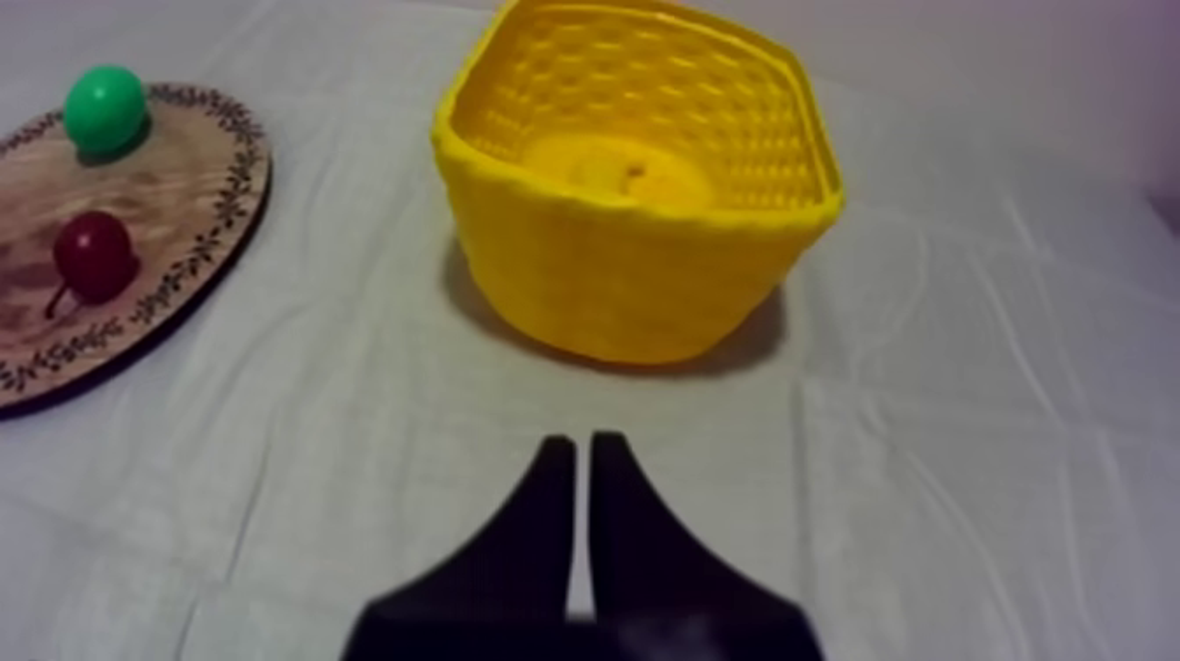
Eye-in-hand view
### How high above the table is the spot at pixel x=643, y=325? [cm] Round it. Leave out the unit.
4

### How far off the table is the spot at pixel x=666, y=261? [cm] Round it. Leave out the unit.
8

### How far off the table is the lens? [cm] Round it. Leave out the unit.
26

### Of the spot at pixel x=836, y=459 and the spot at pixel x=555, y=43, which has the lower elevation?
spot at pixel x=836, y=459

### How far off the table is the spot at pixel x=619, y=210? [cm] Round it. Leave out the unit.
11

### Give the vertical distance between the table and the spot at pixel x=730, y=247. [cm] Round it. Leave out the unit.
9

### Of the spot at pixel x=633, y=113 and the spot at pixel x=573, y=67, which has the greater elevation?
spot at pixel x=573, y=67

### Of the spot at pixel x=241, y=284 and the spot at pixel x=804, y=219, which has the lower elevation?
spot at pixel x=241, y=284

